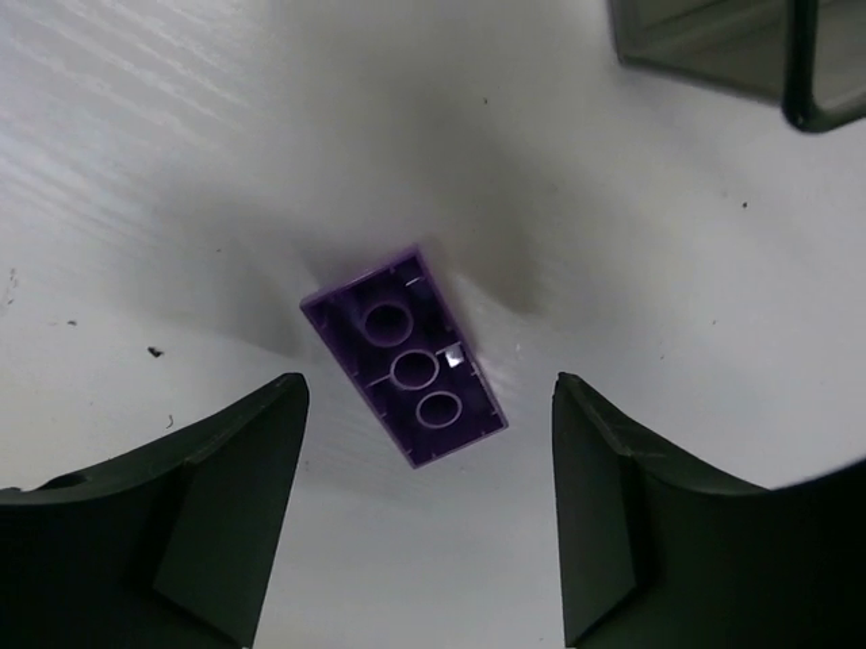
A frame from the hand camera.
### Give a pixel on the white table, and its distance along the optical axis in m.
[164, 162], 0.13 meters

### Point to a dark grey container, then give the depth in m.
[690, 46], 0.13 meters

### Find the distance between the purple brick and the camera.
0.14 meters

